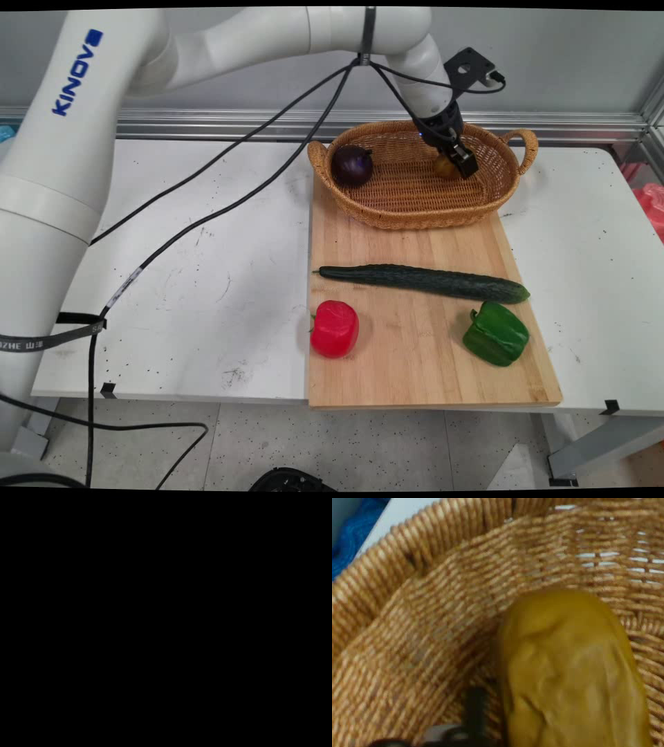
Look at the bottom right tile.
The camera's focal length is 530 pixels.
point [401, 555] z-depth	0.18 meters
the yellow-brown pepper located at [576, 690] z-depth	0.17 meters
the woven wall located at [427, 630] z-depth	0.21 meters
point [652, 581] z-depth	0.23 meters
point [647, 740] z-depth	0.17 meters
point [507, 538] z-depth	0.20 meters
